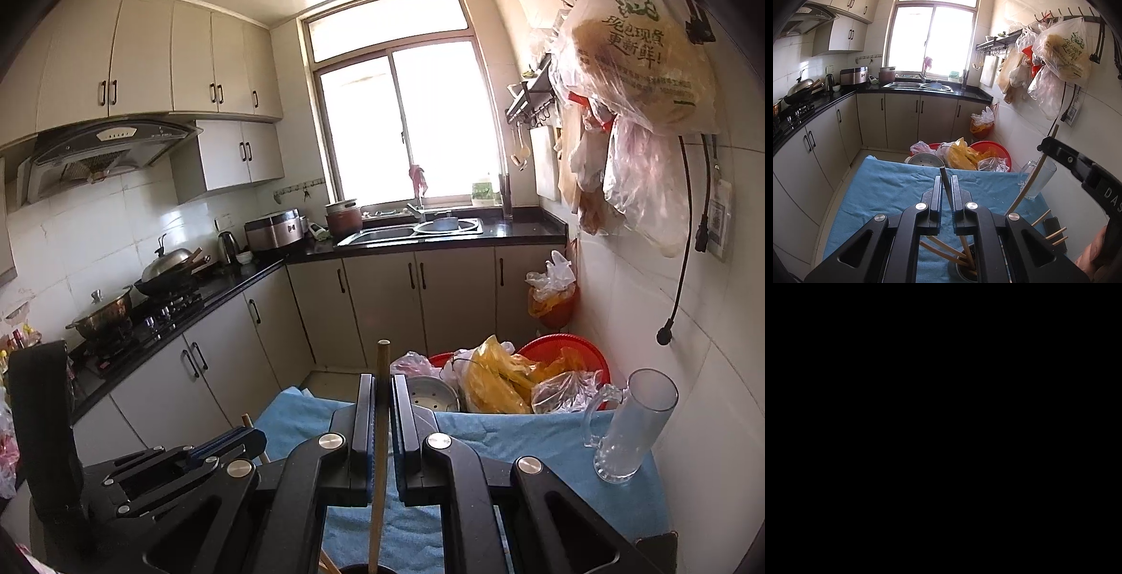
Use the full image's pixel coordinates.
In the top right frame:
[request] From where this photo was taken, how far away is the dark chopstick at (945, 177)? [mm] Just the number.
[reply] 121
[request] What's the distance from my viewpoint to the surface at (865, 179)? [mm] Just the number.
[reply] 364
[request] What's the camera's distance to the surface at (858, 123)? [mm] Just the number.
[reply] 1298
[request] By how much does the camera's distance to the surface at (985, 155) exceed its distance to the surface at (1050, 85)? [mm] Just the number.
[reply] 430
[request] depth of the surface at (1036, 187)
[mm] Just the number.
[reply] 379
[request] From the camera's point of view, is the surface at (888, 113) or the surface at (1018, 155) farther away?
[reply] surface at (888, 113)
